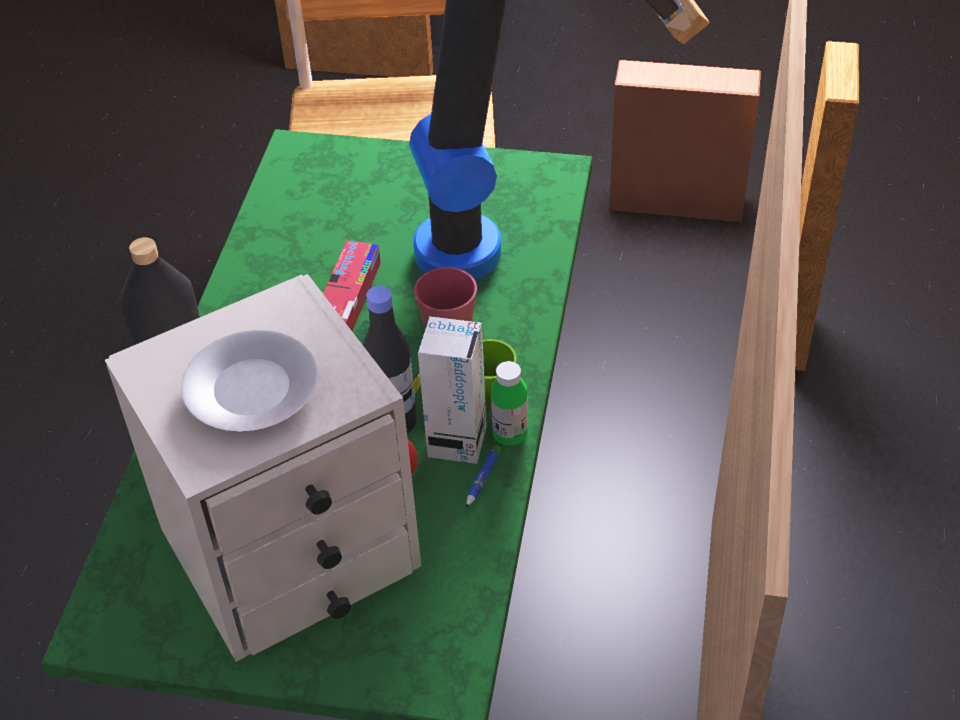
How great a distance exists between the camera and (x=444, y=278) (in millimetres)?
1925

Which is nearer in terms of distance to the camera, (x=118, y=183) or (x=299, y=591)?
(x=299, y=591)

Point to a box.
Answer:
(453, 389)

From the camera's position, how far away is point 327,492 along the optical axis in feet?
4.75

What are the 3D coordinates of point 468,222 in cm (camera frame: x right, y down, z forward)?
(-1.6, -19.3, 197.4)

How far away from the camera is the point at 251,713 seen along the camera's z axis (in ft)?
8.49

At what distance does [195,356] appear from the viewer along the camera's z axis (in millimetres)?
1496

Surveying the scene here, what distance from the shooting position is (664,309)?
3.26 meters

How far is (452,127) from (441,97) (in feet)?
0.14

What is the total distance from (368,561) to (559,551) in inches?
49.16

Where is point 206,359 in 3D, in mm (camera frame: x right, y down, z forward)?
(-291, -1, 1496)

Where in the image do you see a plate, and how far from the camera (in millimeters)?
[249,380], 1486 millimeters

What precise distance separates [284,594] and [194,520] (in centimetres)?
18.8

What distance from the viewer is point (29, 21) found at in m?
4.16

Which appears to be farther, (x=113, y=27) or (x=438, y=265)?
(x=113, y=27)

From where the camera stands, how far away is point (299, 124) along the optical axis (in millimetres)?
3033

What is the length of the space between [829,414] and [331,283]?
56.81 inches

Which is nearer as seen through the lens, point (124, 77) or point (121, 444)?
point (121, 444)

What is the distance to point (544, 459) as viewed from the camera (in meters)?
2.97
